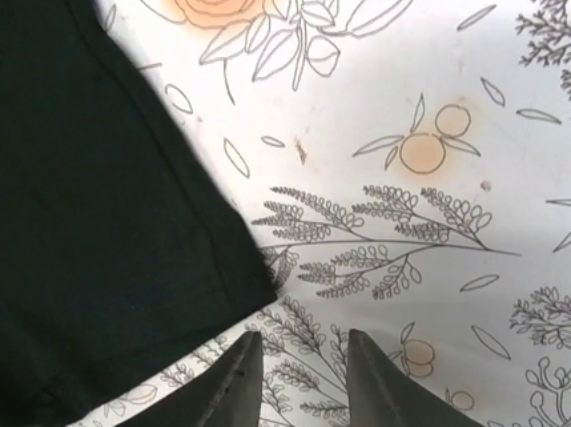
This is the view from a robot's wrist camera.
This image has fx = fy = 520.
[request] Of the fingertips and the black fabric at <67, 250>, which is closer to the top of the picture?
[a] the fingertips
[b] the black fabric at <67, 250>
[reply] [b] the black fabric at <67, 250>
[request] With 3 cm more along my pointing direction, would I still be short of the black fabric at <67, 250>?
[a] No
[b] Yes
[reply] [b] Yes
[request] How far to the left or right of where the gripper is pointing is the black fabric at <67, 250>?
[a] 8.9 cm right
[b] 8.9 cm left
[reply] [b] 8.9 cm left
